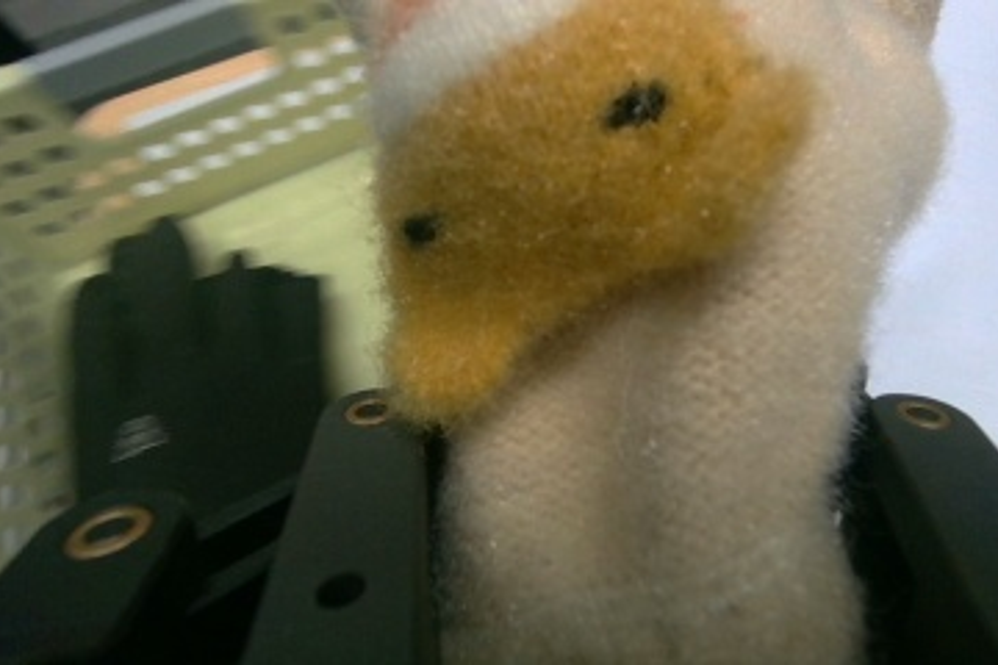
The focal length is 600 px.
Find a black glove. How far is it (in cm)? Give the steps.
Location: (195, 344)
Edge pixels: (74, 373), (326, 365)
Size in pixels = √((326 − 74)² + (373 − 365)²) = 252 px
True size ≈ 9.1 cm
Depth = focal length × true size / size in pixels = 600 × 9.1 / 252 = 21.7 cm
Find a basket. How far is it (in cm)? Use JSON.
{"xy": [195, 126], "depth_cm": 24.8}
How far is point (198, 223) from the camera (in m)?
0.27
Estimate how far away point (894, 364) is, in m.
0.24
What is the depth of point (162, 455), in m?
0.21
